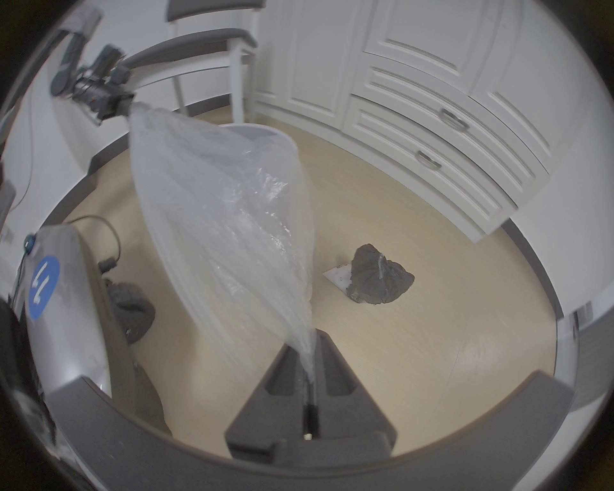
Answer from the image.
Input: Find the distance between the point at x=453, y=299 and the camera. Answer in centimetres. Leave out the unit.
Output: 39.8
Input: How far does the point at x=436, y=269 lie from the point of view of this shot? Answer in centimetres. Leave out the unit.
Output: 44.6
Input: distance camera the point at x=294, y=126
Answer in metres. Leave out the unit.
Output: 0.821
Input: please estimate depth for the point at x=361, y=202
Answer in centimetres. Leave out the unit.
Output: 54.4
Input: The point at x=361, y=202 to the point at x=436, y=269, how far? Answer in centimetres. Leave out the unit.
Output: 33.4
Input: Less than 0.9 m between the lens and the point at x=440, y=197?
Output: Yes.
